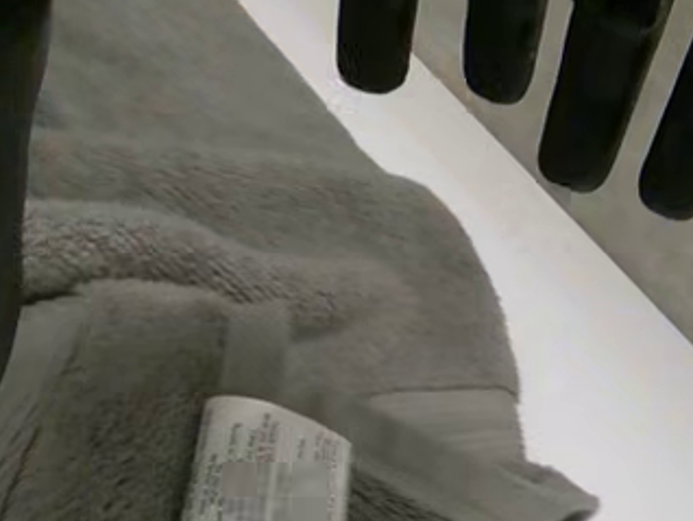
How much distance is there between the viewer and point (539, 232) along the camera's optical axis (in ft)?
2.183

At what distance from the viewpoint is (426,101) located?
729 millimetres

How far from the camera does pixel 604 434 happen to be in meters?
0.500

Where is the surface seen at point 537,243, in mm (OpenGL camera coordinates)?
(143, 12, -647)

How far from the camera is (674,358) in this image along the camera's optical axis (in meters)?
0.643

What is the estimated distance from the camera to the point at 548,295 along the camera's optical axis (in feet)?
1.939

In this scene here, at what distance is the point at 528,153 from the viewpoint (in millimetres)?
761

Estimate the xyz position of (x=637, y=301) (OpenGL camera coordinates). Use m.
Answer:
(0.232, -0.034, -0.684)

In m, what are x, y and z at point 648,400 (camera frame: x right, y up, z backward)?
(0.201, -0.093, -0.564)

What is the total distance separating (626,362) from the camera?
1.921ft

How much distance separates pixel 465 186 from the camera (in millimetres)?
639

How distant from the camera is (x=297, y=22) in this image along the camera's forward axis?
687 mm
